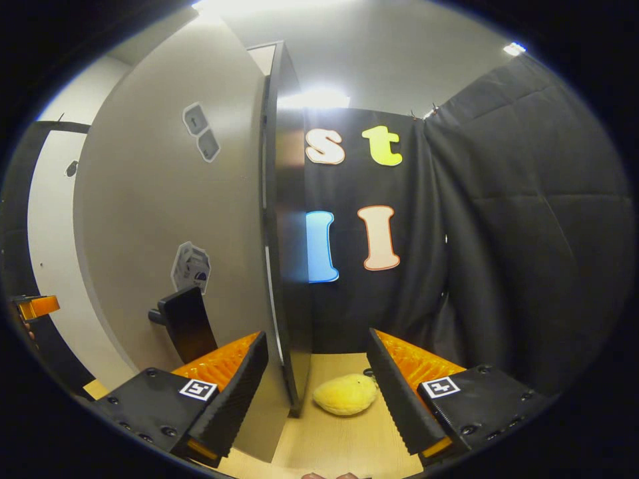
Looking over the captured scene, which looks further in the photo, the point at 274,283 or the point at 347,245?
the point at 347,245

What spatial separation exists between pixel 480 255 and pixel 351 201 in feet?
2.007

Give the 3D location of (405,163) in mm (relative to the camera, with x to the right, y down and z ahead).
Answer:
(454, -460, 993)

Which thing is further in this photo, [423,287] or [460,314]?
[423,287]

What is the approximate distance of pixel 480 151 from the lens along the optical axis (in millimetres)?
586

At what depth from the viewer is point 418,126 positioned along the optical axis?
1021 mm

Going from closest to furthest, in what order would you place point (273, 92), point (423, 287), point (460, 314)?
point (273, 92), point (460, 314), point (423, 287)

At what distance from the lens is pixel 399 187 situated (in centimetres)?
97.1

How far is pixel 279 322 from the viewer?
315 millimetres

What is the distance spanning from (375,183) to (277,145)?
2.452ft

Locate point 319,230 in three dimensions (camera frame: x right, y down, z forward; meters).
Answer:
(-0.001, -0.038, 0.795)

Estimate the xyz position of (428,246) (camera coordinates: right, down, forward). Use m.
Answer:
(0.531, 0.036, 0.929)

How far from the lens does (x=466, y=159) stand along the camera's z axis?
0.685 metres

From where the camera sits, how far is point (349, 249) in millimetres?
890

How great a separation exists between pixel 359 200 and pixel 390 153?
1.239 ft

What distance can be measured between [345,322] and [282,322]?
25.97 inches

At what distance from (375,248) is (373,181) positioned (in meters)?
0.355

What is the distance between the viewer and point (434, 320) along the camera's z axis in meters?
0.883

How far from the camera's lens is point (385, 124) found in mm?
1003

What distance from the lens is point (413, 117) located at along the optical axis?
1.040 metres

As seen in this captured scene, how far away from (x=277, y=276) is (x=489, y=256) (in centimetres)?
75.2

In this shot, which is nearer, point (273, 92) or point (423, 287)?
point (273, 92)

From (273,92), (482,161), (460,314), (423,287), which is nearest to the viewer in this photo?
(273,92)
